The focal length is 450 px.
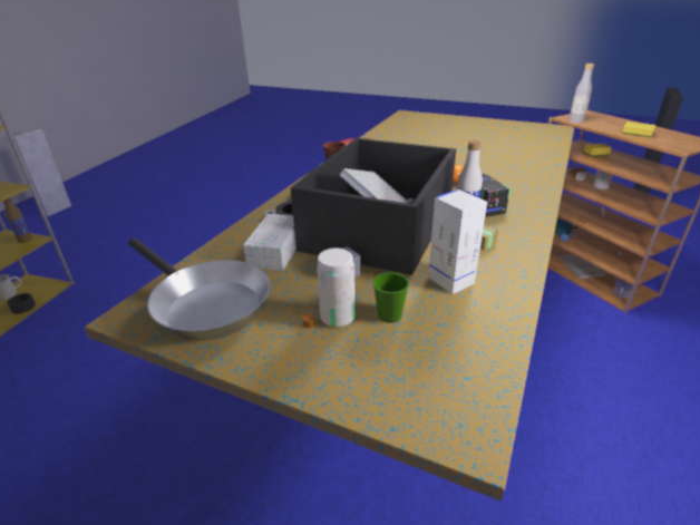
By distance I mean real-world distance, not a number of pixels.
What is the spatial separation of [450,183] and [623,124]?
117.7cm

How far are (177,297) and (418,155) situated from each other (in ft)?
2.460

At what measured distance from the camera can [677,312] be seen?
198.7 cm

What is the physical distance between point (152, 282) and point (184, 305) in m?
0.140

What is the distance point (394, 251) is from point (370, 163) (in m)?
0.438

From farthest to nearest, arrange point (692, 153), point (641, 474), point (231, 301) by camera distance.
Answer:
point (692, 153), point (641, 474), point (231, 301)

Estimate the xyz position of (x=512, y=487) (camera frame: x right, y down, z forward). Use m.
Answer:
(0.474, 0.658, 1.330)

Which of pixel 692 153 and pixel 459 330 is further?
pixel 692 153

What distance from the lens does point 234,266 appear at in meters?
1.012

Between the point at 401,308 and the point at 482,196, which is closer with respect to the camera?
the point at 401,308

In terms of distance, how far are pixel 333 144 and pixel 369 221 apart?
27.29 inches

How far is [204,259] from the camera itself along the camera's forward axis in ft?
3.640

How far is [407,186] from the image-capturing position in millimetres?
1351

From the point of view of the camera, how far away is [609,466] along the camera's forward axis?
4.528 feet

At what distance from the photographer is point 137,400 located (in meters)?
1.631

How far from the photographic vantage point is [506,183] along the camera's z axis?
57.78 inches

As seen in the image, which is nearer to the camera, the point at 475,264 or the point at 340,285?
the point at 340,285

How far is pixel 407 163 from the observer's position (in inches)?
51.72

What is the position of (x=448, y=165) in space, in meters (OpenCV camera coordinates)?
(0.258, -0.253, 1.185)

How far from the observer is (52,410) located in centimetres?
160.0

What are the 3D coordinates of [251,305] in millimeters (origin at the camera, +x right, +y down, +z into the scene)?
(-204, 90, 941)

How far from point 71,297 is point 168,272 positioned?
1530mm

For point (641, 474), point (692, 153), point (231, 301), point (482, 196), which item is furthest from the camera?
point (692, 153)
